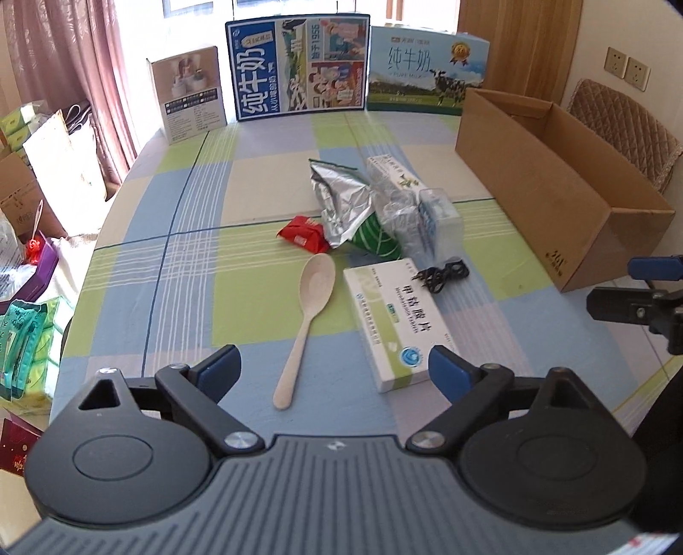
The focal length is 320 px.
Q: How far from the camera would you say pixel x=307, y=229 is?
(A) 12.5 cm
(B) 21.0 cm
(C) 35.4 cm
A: C
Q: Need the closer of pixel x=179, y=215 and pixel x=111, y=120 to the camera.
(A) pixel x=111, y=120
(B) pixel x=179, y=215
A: B
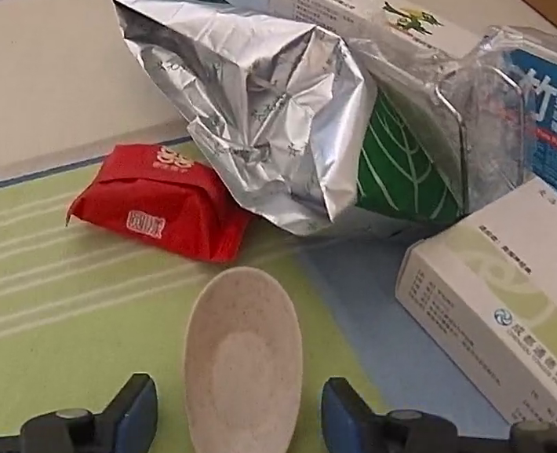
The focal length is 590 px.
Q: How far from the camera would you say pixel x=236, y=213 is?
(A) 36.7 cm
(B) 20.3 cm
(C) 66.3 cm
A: B
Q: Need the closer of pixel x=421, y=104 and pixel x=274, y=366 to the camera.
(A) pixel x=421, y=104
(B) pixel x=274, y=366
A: B
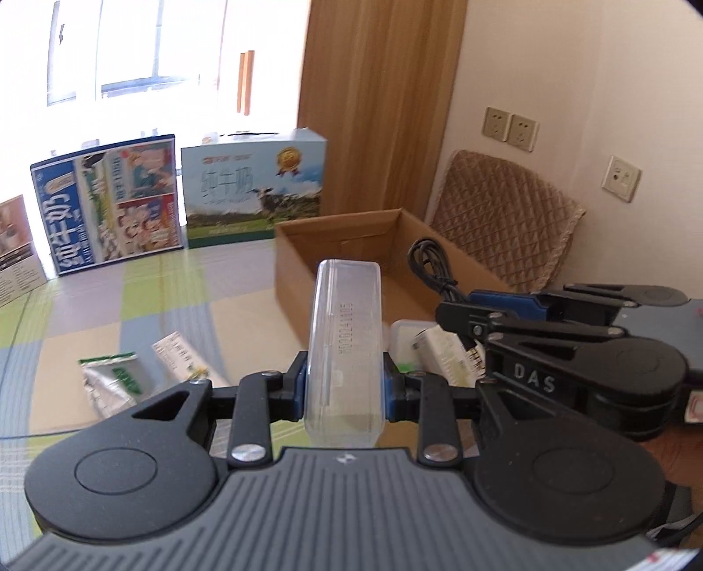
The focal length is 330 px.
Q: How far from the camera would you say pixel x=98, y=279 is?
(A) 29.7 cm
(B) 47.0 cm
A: B
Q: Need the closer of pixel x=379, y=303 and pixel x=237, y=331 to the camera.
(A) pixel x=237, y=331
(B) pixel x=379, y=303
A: B
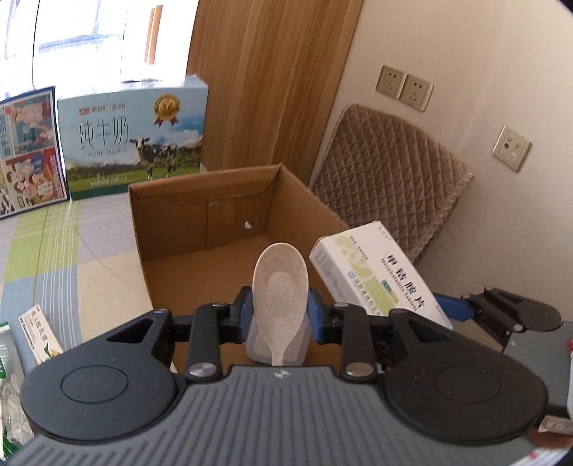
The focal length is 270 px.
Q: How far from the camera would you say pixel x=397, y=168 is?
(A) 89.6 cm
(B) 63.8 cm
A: B
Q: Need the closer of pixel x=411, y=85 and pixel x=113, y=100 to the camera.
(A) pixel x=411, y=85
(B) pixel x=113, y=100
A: B
